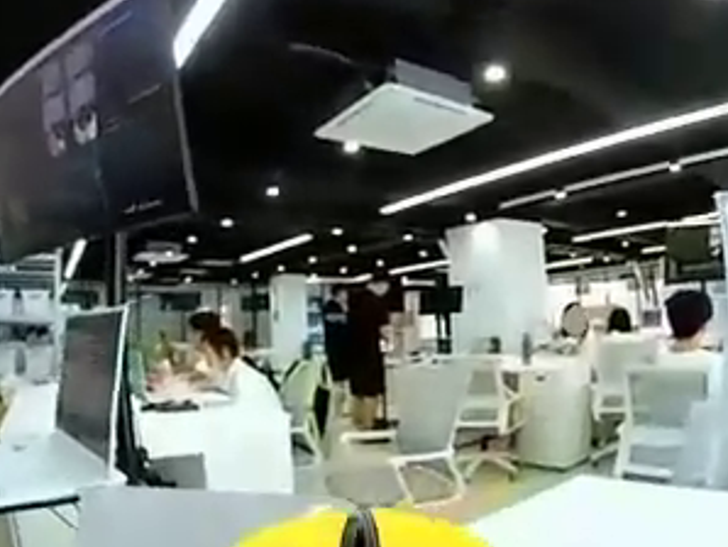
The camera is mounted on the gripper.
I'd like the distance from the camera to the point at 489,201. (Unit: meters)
5.131 meters
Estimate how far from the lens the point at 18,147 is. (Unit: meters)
0.786 meters
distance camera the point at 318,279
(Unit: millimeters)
5008 millimeters
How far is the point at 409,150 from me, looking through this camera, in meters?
3.999 meters
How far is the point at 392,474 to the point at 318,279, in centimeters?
287.0 centimeters
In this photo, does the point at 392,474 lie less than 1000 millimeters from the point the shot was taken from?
no
